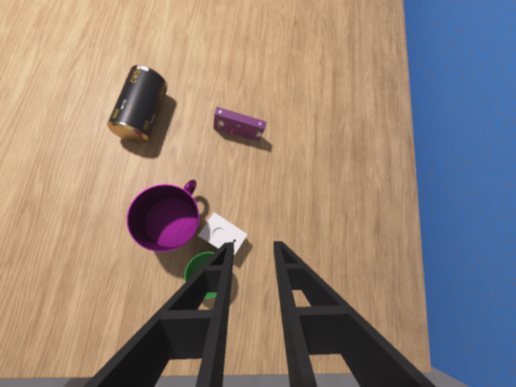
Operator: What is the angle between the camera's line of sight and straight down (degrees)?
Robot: 18 deg
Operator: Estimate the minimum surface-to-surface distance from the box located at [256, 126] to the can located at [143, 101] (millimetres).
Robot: 98 millimetres
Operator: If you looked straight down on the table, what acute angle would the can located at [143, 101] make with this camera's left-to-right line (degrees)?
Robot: 78 deg
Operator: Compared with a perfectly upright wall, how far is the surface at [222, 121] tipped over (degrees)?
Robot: 1 deg
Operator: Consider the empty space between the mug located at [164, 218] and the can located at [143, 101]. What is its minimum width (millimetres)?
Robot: 99 millimetres
